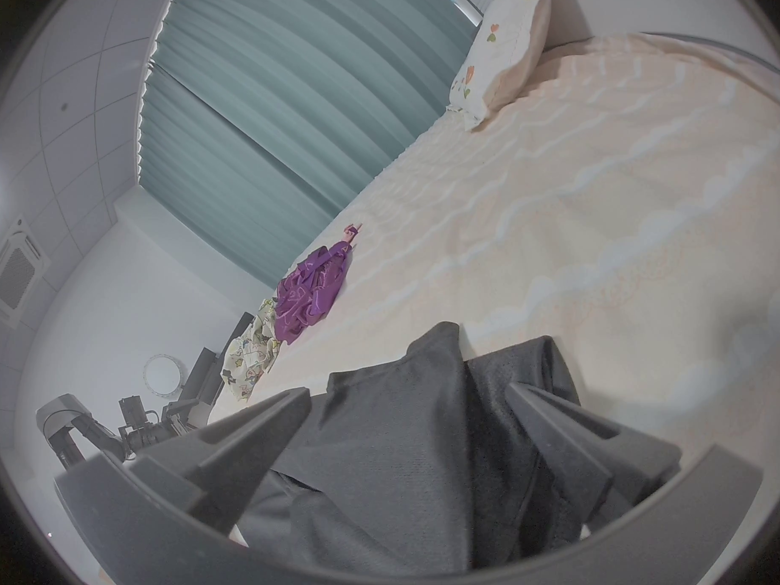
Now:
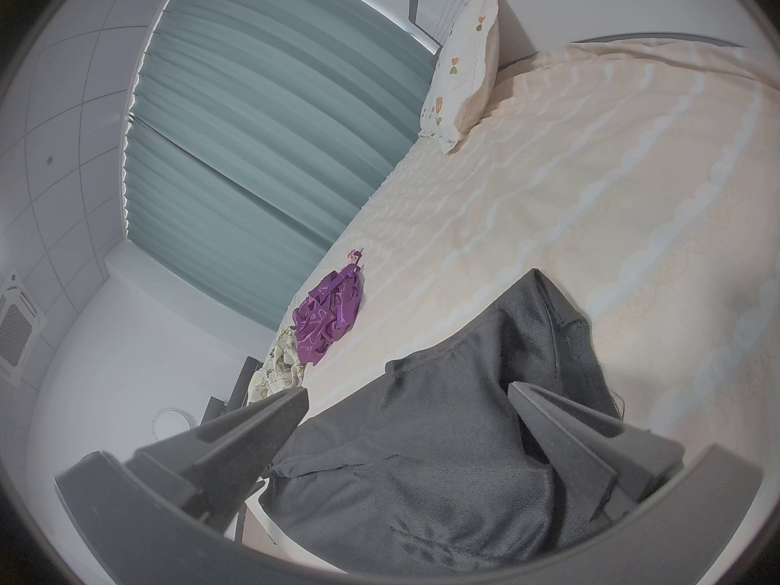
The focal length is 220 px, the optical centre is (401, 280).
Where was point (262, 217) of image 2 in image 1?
[272, 174]
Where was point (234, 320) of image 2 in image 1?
[235, 275]
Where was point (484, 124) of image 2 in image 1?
[518, 104]
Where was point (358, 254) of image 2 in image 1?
[354, 231]
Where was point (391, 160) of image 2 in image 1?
[412, 130]
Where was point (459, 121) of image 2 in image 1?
[490, 96]
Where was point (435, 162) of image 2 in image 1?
[454, 139]
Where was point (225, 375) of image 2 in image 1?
[221, 329]
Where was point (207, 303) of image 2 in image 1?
[210, 254]
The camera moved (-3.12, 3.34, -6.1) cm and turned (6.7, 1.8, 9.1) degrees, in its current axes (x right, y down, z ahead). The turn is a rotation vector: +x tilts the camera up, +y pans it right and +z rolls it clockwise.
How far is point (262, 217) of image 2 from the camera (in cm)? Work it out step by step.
In image 1: (272, 174)
Lens distortion: too large to triangulate
Estimated depth ≈ 163.5 cm
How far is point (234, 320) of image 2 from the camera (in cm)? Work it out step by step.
In image 1: (235, 275)
Lens distortion: too large to triangulate
Estimated depth ≈ 234.5 cm
